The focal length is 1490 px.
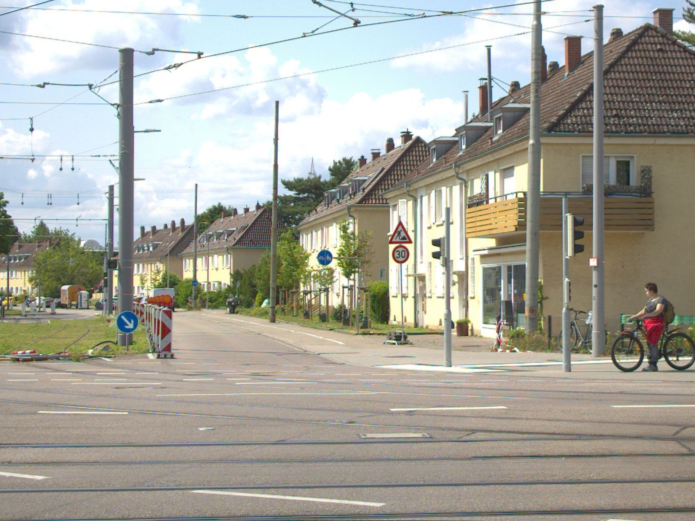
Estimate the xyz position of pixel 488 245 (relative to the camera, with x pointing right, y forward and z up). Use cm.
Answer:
(512, 5399, 56)

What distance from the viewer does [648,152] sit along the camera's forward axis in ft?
149

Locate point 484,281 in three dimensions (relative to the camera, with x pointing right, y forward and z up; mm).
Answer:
(5023, 54519, -767)

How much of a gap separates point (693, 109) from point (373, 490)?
37.6 metres

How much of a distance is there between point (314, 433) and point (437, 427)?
1413mm

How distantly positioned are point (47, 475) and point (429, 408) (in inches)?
283

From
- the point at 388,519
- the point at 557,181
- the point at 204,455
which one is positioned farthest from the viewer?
the point at 557,181

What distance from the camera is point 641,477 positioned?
444 inches

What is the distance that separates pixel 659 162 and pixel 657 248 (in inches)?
103

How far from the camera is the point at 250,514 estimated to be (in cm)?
952

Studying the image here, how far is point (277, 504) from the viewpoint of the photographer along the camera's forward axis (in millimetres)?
10028

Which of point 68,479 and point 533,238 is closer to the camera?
point 68,479

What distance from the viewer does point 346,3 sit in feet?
73.5

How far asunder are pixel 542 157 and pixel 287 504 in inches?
1475

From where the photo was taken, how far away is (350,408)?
18.0m

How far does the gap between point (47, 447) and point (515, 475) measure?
15.0 ft

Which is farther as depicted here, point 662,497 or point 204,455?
point 204,455

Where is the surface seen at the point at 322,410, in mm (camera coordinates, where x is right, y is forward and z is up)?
(-301, 17916, -1793)

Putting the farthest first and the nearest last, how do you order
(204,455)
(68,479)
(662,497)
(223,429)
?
(223,429)
(204,455)
(68,479)
(662,497)

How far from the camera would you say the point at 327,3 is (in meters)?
22.0

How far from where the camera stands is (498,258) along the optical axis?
52.5 meters

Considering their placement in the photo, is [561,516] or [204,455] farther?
[204,455]

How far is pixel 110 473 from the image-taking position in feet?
38.1
